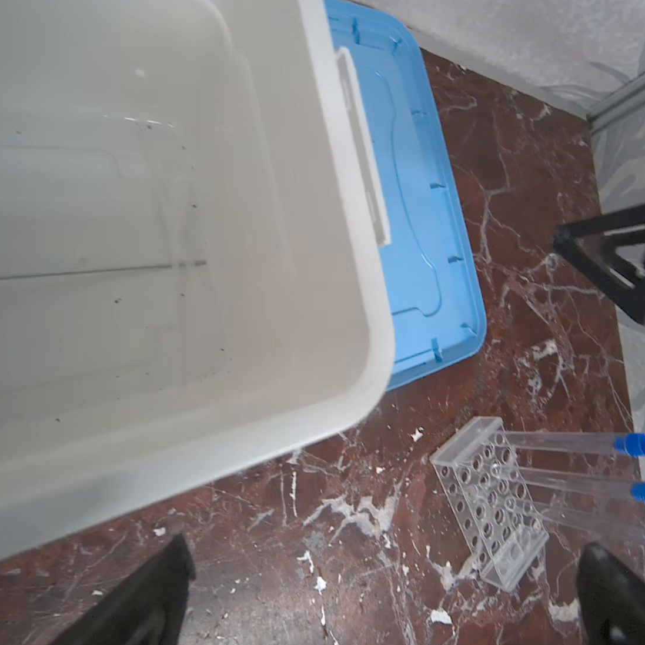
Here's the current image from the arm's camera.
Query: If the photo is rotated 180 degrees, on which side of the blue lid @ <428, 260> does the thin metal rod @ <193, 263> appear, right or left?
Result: right
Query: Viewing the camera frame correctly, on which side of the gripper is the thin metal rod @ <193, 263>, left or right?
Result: left
